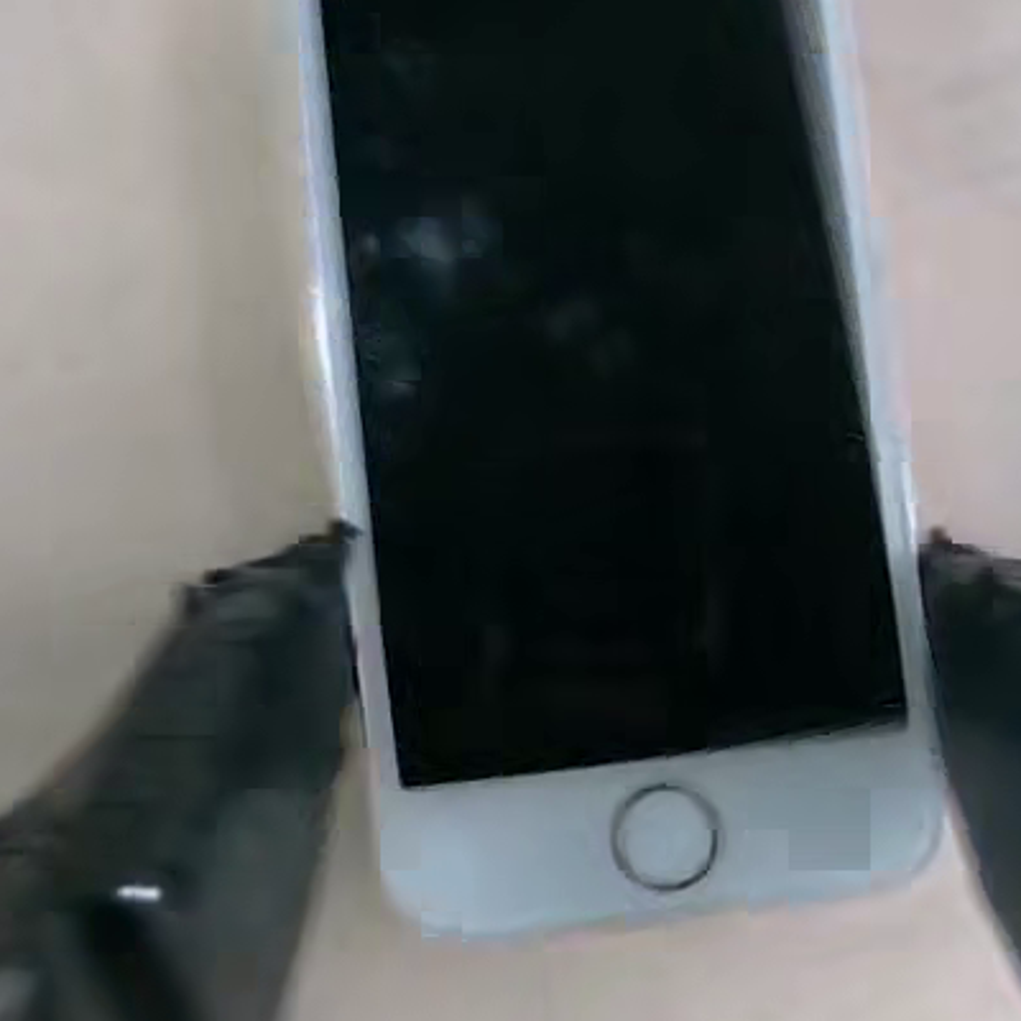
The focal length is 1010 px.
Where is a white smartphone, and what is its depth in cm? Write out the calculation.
Location: (756, 705)
Endpoints: (333, 434), (881, 370)
Size in the image = √((881 − 333)² + (434 − 370)²) = 552 px
Physical size ≈ 5.2 cm
Depth = focal length × physical size ÷ size in the image = 1010 × 5.2 ÷ 552 = 9.5 cm
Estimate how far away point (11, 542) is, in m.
0.103
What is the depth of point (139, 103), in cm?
10.5
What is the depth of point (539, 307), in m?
0.097
